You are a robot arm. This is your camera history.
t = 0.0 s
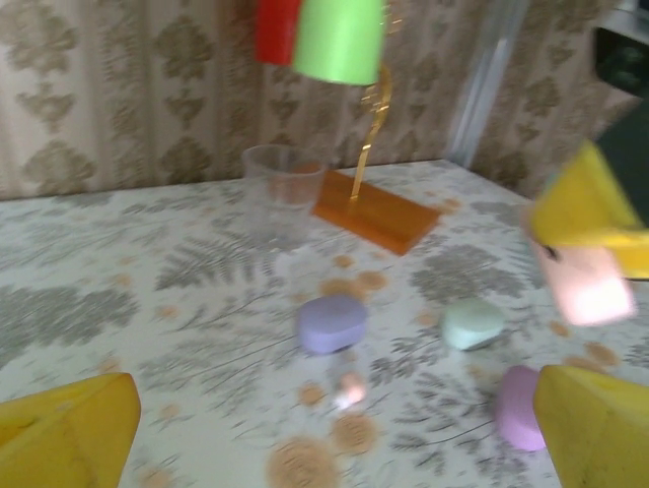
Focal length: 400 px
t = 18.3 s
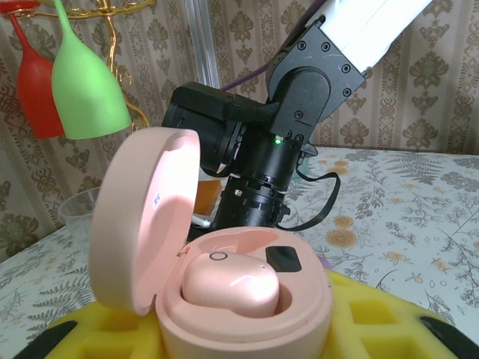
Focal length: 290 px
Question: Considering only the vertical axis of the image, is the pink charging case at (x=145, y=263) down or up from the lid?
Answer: down

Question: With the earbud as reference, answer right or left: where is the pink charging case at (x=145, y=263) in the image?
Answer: left

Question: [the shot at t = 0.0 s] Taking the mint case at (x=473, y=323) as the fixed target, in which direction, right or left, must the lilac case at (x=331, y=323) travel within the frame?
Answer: right

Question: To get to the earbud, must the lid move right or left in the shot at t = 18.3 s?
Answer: right

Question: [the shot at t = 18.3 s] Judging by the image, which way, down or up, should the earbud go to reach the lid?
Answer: up

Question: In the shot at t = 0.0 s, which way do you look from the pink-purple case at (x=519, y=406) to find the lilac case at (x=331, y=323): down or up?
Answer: up

